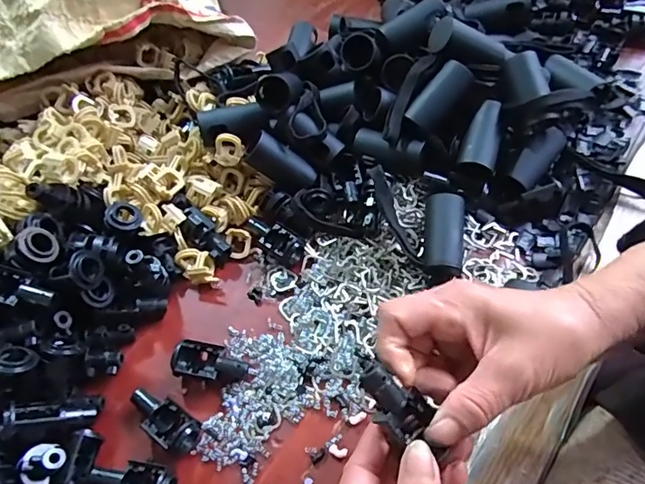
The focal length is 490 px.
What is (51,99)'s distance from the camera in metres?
0.47

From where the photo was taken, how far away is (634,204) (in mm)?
409

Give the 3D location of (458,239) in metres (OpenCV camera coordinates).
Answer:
(0.104, -0.002, 0.376)

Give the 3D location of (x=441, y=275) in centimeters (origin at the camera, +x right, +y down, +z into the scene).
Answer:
(9.3, 2.6, 38.2)

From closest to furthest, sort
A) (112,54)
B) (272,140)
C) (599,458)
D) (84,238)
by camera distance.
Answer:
1. (599,458)
2. (84,238)
3. (272,140)
4. (112,54)

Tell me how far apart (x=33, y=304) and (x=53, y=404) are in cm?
6.8

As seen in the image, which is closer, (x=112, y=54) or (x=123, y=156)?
(x=123, y=156)

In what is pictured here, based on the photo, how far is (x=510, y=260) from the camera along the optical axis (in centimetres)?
39.6

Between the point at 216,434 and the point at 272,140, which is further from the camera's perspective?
the point at 272,140

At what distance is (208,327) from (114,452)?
0.10 meters

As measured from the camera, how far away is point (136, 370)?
0.37 metres

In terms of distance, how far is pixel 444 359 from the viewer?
26.5 centimetres

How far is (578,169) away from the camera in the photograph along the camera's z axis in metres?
0.43

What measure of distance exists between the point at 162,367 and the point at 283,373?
0.309ft

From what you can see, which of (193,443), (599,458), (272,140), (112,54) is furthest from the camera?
(112,54)

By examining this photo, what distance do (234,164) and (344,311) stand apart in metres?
0.16

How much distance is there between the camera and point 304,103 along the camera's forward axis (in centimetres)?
43.0

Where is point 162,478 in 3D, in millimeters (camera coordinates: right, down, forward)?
(-100, 148, 306)

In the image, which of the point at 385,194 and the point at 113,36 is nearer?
the point at 385,194

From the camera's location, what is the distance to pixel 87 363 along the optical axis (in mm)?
350

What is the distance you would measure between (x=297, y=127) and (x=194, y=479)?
28.3 centimetres

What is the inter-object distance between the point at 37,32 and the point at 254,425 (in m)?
0.37

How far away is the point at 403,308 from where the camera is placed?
24.1cm
